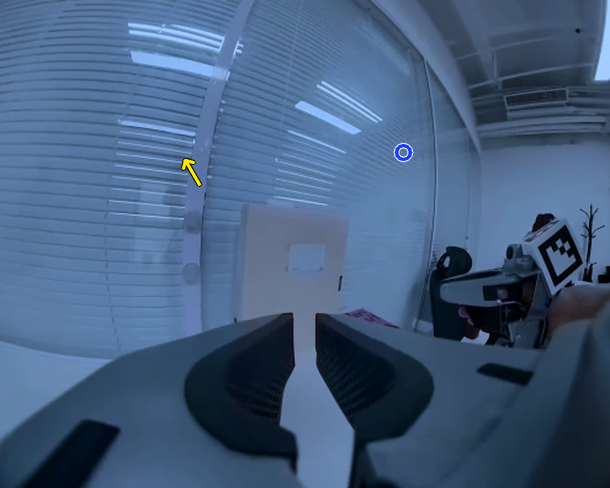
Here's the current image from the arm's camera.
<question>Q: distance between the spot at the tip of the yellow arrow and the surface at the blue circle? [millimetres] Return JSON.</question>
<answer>{"value_mm": 810}</answer>
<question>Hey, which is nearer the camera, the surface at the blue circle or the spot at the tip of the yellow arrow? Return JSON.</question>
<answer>{"value": "spot at the tip of the yellow arrow"}</answer>
